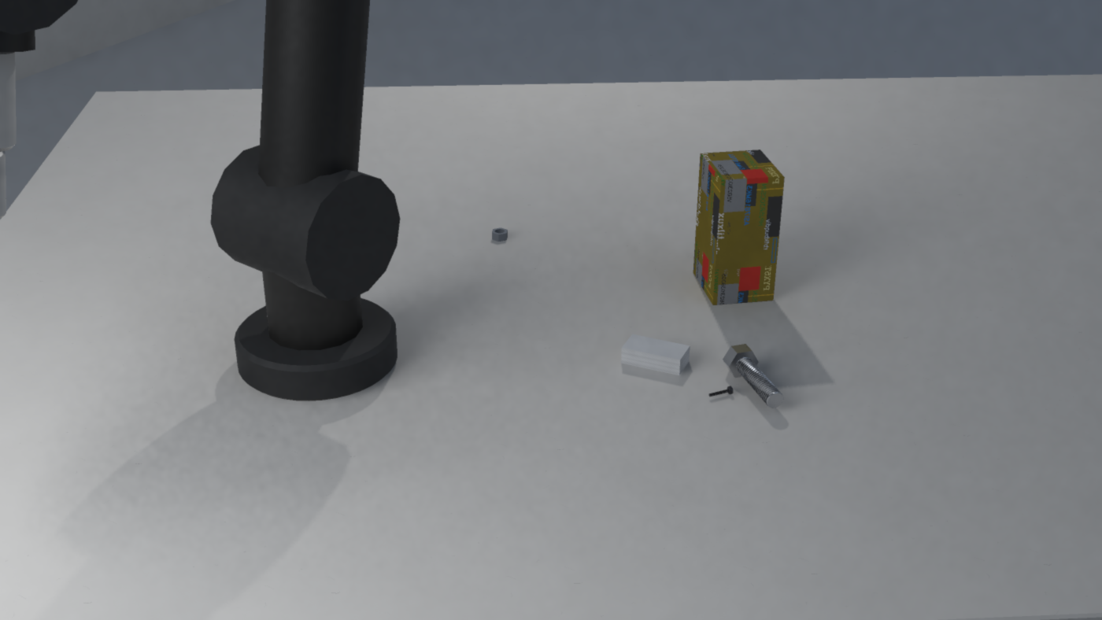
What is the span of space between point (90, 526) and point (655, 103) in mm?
1072

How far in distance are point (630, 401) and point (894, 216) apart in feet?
1.66

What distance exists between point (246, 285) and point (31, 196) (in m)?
0.37

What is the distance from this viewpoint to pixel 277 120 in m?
1.06

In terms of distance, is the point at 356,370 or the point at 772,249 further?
the point at 772,249

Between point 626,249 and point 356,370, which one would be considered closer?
point 356,370

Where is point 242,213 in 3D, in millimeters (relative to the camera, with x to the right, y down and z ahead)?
(-255, -80, 1093)

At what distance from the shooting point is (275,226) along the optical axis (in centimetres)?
107.0

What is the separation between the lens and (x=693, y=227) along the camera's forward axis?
1.45 meters

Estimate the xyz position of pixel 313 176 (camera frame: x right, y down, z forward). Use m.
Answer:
(-0.192, -0.108, 1.072)

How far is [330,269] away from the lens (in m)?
1.08

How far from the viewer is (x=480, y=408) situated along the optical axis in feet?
3.67

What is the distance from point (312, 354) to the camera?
3.709 feet

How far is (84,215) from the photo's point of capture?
1.48 metres

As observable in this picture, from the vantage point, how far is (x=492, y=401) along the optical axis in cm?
113.0

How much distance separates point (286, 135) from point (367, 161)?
566 millimetres

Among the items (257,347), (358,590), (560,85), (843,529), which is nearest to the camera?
(358,590)

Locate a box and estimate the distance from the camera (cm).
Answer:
[737, 226], 125.3 cm
